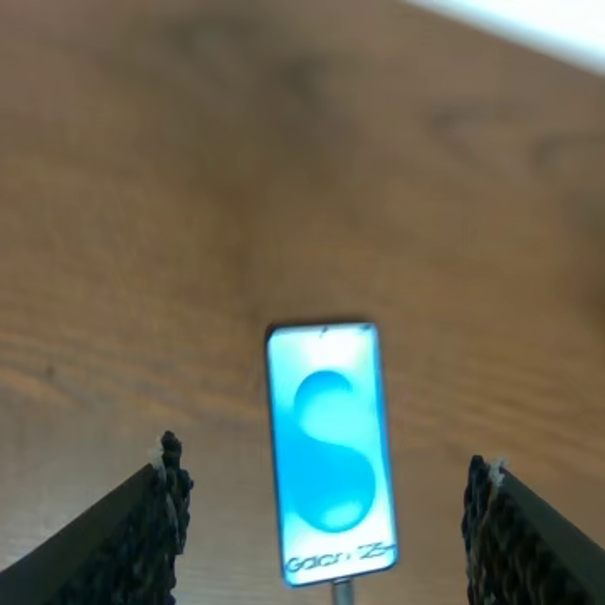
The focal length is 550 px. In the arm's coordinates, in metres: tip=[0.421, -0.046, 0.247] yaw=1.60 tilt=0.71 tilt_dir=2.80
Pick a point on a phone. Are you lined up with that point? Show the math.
Phone: at (323, 360)
Going straight down, the gripper lands at: (202, 433)
Offset right in the image ≈ 0.073 m
Offset up in the image ≈ 0.047 m
Image right, in the arm's axes = (cos(yaw), sin(yaw)) = (cos(1.60), sin(1.60)) = (-0.029, 1.000)
Image up, in the arm's axes = (-sin(yaw), cos(yaw)) = (-1.000, -0.029)
Move = offset right × image right + offset up × image up = 0.073 × (-0.029, 1.000) + 0.047 × (-1.000, -0.029) = (-0.049, 0.072) m
Goal = tip + move = (0.421, -0.046) + (-0.049, 0.072) = (0.372, 0.026) m
Length of the move = √((-0.049)² + 0.072²) = 0.087 m
Lined up (within 0.02 m)? 0.087 ≥ 0.02, so no
